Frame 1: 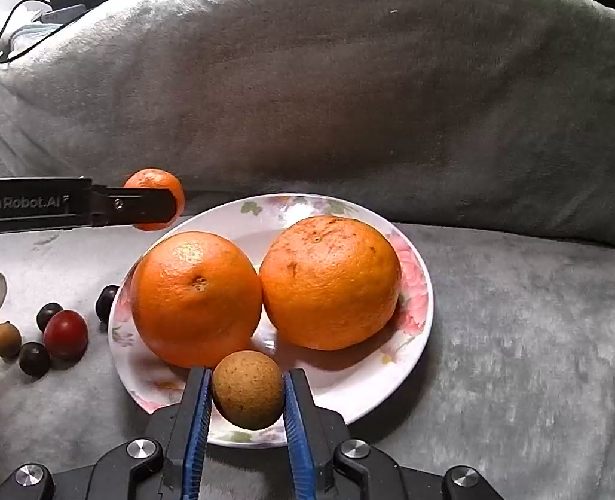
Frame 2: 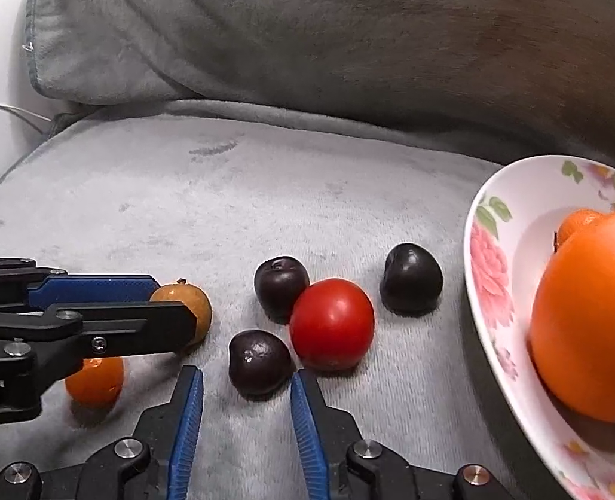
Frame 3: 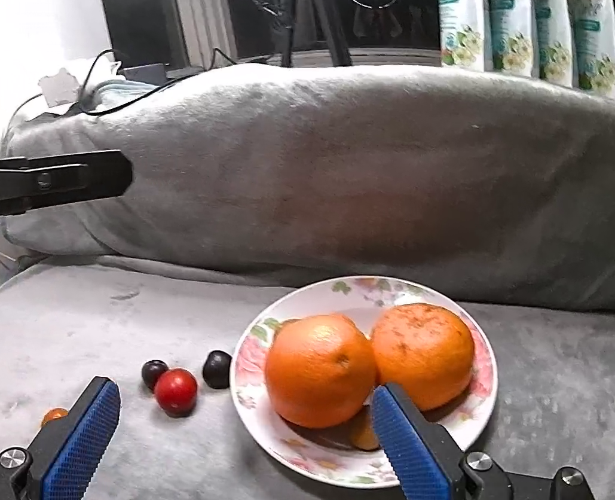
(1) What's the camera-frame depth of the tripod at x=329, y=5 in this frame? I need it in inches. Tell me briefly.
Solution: Approximately 12.6 inches.
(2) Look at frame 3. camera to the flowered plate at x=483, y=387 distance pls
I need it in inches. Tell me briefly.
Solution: 8.1 inches or so.
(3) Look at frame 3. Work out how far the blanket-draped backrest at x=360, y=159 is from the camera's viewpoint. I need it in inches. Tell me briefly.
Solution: Maybe 10.9 inches.
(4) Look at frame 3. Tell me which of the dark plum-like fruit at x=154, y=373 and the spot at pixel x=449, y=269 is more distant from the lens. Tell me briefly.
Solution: I'd go with the spot at pixel x=449, y=269.
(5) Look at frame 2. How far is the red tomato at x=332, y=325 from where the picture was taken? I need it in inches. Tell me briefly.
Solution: The depth is 4.7 inches.
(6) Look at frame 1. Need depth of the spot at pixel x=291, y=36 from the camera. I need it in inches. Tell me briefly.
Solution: That's 8.2 inches.
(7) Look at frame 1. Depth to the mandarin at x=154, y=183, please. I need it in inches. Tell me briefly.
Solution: 7.6 inches, roughly.
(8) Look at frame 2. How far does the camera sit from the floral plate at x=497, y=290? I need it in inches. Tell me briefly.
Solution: Its depth is about 4.8 inches.
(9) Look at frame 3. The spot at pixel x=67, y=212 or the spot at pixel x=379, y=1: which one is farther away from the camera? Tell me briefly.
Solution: The spot at pixel x=379, y=1.
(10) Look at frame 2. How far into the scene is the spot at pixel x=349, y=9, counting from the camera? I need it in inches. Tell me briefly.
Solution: I'd estimate 7.1 inches.
